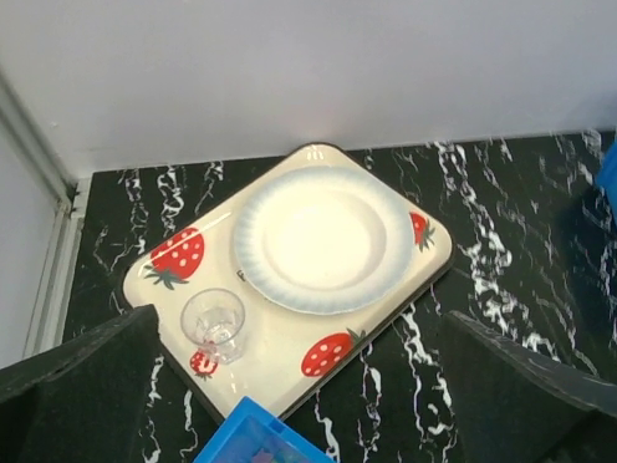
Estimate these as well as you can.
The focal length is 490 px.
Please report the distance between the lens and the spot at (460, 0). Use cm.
54.3 cm.
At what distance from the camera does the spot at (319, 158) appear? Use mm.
670 mm.
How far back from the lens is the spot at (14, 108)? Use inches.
22.5 in.
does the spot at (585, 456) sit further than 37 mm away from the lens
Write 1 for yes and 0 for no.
1
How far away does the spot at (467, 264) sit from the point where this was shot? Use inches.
23.1 in.
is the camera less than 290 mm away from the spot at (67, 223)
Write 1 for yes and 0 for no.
0
